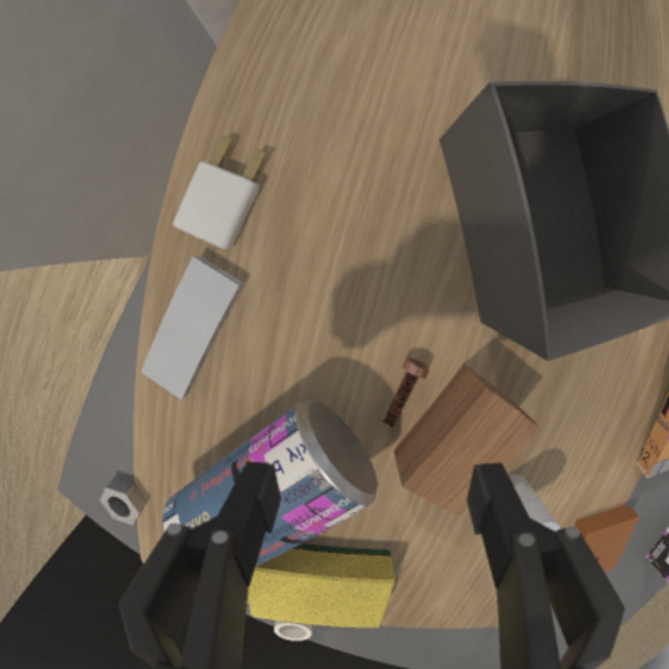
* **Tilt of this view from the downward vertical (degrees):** 13 degrees
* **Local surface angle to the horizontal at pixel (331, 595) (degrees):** 0 degrees
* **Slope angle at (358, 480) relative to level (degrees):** 89 degrees
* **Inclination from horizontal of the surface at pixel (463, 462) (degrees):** 0 degrees
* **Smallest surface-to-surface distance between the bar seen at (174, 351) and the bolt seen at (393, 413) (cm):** 10.0 centimeters
